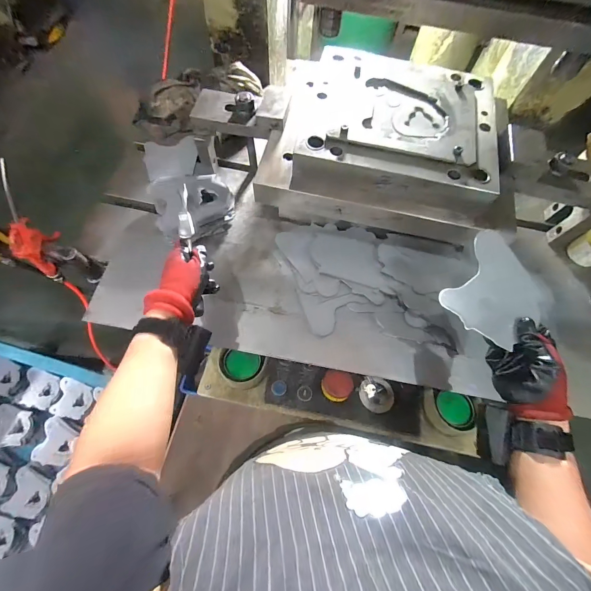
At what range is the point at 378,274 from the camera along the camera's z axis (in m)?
0.577

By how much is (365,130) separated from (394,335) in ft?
1.165

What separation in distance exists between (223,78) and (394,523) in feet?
2.787

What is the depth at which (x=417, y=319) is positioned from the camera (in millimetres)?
568

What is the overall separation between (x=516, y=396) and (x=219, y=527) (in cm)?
39.4

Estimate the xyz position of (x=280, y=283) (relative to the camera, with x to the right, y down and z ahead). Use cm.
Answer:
(-3.0, -2.3, 59.6)

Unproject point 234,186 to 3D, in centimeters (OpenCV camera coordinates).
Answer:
(-14.0, -24.9, 69.7)

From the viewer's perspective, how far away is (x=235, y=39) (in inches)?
29.39

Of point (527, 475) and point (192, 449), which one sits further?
point (192, 449)

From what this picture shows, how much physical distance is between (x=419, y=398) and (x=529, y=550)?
423 mm

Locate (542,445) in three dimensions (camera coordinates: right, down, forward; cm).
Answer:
(29.4, 17.9, 36.3)

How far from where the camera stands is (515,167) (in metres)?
0.518

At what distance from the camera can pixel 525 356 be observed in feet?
1.326

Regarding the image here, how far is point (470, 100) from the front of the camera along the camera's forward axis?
53.5cm

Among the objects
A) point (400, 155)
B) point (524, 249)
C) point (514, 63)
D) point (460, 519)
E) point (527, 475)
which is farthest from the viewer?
point (514, 63)

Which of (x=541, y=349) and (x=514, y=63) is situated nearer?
(x=541, y=349)

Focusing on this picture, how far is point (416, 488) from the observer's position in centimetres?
24.2

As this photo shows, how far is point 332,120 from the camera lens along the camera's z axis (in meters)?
0.497

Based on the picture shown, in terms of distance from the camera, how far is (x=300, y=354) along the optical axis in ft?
1.813

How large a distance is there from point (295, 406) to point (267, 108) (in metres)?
0.550

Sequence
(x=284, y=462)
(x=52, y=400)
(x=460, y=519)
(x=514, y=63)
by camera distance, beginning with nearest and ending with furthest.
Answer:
(x=460, y=519)
(x=284, y=462)
(x=514, y=63)
(x=52, y=400)

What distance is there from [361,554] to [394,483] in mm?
57

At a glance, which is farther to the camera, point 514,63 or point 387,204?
point 514,63
